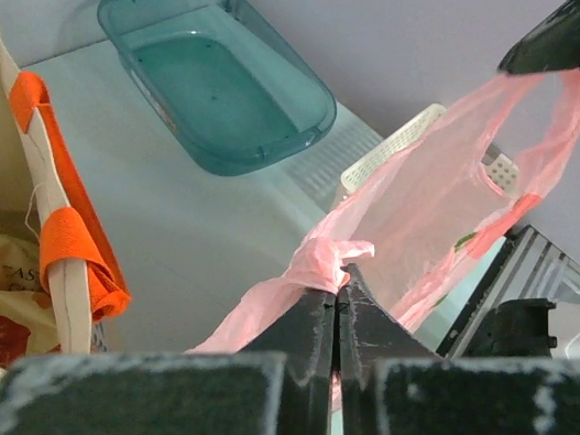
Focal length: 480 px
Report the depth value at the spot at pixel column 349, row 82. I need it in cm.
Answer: It's 90.8 cm away.
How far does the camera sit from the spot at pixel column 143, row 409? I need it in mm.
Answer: It's 34 mm away.
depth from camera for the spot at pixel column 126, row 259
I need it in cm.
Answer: Its depth is about 59.7 cm.
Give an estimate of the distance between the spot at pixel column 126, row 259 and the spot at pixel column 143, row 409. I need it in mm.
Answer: It comes to 594 mm.
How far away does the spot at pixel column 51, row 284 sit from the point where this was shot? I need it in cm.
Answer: Its depth is about 36.1 cm.
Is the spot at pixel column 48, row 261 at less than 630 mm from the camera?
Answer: yes
